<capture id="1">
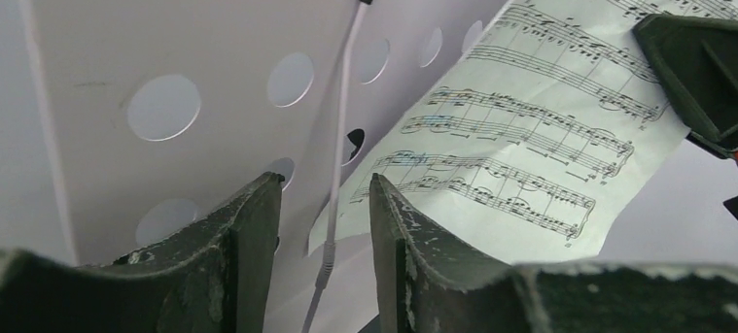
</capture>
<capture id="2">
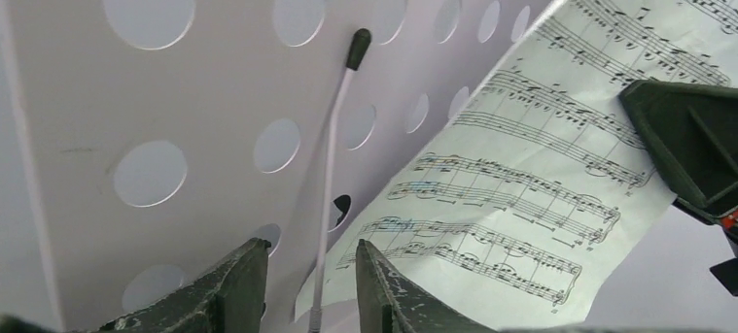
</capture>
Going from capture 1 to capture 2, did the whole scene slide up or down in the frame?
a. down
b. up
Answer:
a
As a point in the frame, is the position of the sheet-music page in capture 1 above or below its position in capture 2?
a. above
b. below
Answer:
a
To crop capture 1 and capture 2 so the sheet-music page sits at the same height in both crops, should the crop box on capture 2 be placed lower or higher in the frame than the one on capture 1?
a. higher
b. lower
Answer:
b
